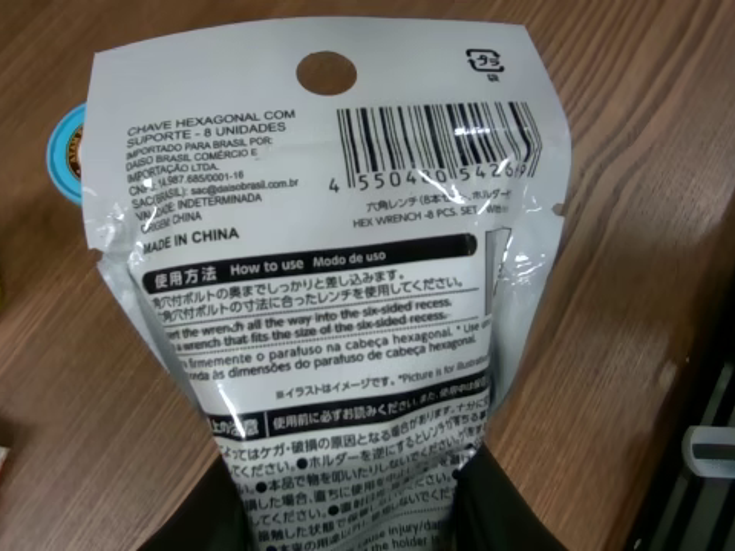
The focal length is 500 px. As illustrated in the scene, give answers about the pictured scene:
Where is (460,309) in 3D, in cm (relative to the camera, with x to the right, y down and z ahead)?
(1.3, 0.5, 7.1)

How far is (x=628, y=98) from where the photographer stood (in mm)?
347

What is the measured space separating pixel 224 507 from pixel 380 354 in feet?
0.094

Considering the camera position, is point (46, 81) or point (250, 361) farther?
point (46, 81)

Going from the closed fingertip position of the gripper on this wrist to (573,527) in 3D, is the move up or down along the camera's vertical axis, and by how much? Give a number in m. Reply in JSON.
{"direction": "down", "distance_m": 0.106}

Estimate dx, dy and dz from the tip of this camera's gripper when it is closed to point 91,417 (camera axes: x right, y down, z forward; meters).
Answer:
(-0.155, 0.047, 0.184)

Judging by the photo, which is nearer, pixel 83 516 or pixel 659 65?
pixel 83 516

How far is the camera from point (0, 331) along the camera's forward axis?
0.950ft

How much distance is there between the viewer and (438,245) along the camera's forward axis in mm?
70

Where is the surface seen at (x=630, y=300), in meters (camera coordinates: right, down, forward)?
(0.163, 0.016, 0.310)

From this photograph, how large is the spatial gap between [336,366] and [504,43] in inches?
2.35

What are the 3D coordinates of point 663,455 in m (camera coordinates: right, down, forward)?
(0.171, 0.104, 0.287)

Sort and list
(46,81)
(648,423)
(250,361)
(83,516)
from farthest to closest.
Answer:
(46,81) > (648,423) > (83,516) > (250,361)

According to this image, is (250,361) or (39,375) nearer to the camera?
(250,361)

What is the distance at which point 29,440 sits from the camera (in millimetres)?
275

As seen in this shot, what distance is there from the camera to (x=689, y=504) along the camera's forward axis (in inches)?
10.46

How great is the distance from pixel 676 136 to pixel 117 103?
372 millimetres

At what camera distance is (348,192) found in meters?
0.069

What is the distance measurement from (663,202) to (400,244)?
32.4cm

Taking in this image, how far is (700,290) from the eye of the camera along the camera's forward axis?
314 mm

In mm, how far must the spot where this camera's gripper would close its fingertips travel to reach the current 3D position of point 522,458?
221

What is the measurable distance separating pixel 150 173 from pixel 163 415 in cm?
24.9

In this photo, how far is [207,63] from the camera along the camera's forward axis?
0.246 ft

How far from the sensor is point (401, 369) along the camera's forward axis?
69 mm

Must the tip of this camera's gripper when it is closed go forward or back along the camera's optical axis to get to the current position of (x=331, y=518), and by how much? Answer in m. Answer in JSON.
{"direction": "back", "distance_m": 0.026}

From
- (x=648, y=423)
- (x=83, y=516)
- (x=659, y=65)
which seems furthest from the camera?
(x=659, y=65)

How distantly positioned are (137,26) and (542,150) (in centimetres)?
36.6
